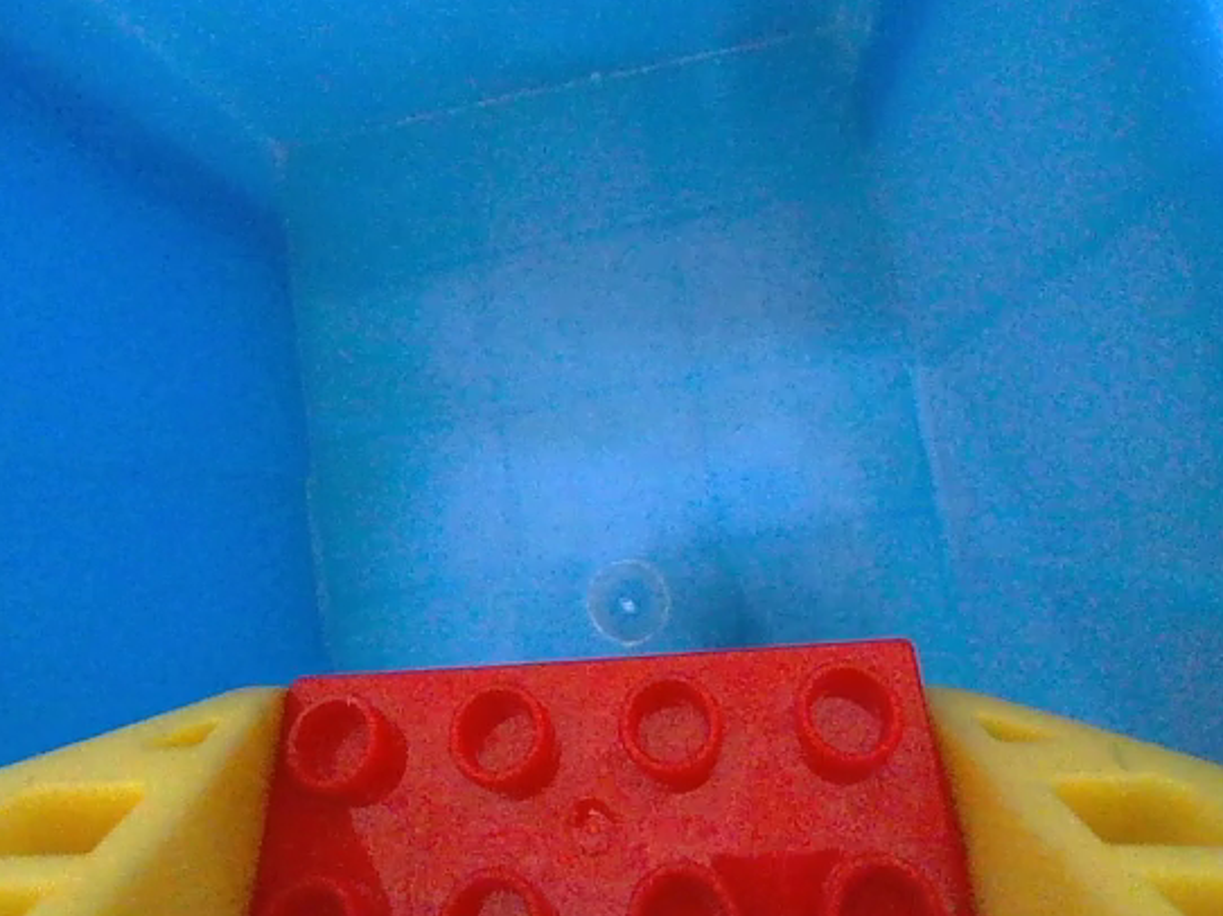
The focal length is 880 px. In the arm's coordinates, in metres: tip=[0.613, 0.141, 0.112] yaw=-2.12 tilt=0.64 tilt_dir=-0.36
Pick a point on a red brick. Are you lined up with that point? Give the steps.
Red brick: at (610, 806)
Where the gripper would land if lowered vertically: (599, 733)
Gap right in the image ≈ 0.003 m
Gap up in the image ≈ -0.003 m
Image right, in the arm's axes = (cos(yaw), sin(yaw)) = (cos(-2.12), sin(-2.12)) = (-0.522, -0.853)
Image up, in the arm's axes = (-sin(yaw), cos(yaw)) = (0.853, -0.522)
Move = gap right × image right + gap up × image up = 0.003 × (-0.522, -0.853) + (-0.003) × (0.853, -0.522) = (-0.004, -0.001) m
Goal = tip + move = (0.613, 0.141) + (-0.004, -0.001) = (0.609, 0.140) m
Distance to move = √((-0.004)² + (-0.001)²) = 0.004 m
Lined up (within 0.02 m)? 0.004 < 0.02, so yes
